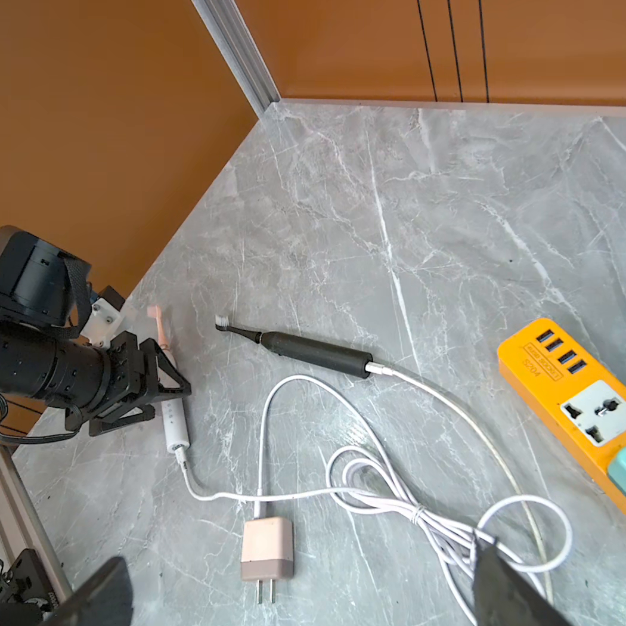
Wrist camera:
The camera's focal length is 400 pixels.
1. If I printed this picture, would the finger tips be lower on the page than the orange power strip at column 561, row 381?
Yes.
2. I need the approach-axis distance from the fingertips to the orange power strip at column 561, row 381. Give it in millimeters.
About 193 mm.
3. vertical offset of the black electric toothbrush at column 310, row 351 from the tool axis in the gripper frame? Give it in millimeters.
Down by 101 mm.
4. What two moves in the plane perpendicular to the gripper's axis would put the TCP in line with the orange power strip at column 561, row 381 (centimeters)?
Right by 18.7 cm, down by 6.3 cm.
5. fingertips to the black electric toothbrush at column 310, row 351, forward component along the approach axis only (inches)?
About 12.3 in.
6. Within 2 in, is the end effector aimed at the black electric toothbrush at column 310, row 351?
No.
